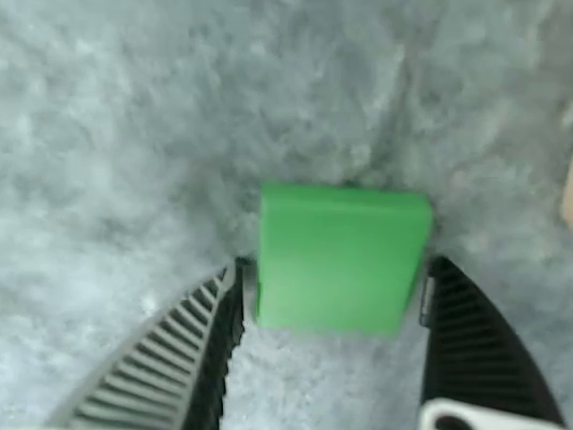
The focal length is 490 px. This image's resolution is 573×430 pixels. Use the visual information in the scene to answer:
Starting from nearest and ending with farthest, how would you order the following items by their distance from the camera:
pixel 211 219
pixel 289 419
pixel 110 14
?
pixel 110 14 → pixel 211 219 → pixel 289 419

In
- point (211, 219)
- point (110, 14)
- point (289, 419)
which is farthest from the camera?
point (289, 419)

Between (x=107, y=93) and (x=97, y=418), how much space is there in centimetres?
5.5

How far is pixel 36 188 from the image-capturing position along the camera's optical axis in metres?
0.099

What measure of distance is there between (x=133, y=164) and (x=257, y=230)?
30 millimetres

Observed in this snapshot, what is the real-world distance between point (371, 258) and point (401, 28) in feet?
0.151

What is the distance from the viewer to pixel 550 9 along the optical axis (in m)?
0.082

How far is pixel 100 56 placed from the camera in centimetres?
8.4

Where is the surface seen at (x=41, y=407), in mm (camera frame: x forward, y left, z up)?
(146, 73, -57)

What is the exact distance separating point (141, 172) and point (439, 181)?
6.0 centimetres

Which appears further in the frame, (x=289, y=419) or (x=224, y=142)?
(x=289, y=419)

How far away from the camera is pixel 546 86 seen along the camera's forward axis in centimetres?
8.9

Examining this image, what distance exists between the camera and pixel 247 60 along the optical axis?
85mm

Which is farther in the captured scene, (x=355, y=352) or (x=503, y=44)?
(x=355, y=352)

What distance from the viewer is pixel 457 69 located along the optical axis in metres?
0.086

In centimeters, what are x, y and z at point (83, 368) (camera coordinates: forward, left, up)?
(13.6, 5.6, -4.2)

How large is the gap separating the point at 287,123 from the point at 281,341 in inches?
2.47

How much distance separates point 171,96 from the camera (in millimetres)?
89

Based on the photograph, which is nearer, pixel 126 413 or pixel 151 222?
pixel 126 413

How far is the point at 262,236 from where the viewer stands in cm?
10.1

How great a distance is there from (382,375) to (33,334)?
0.095 metres

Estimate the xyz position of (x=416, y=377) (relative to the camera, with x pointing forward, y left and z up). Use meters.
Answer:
(0.141, -0.037, -0.046)

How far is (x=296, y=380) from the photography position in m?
0.140
